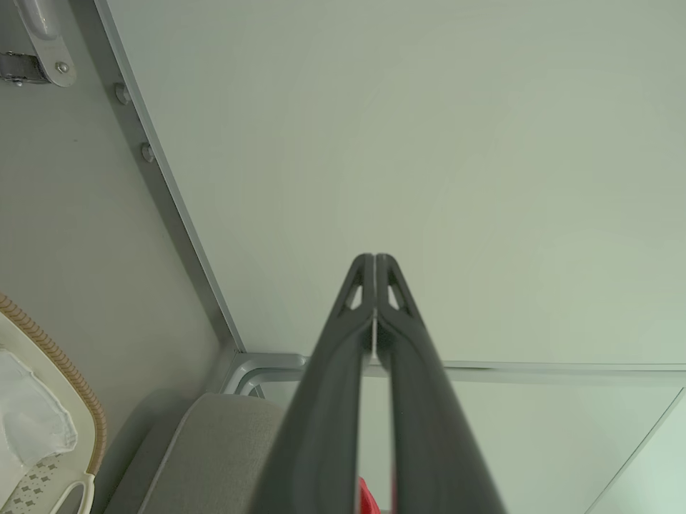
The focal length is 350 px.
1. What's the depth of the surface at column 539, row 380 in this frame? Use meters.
Its depth is about 0.813 m.
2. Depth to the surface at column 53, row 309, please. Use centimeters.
Close to 51.6 cm.
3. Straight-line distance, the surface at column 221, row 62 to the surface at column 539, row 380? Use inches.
Roughly 37.0 in in a straight line.
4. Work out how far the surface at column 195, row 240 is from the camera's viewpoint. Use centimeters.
I'd estimate 73.4 cm.
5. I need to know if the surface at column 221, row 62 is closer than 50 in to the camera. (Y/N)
Y
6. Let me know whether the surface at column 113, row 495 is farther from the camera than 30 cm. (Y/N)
Y
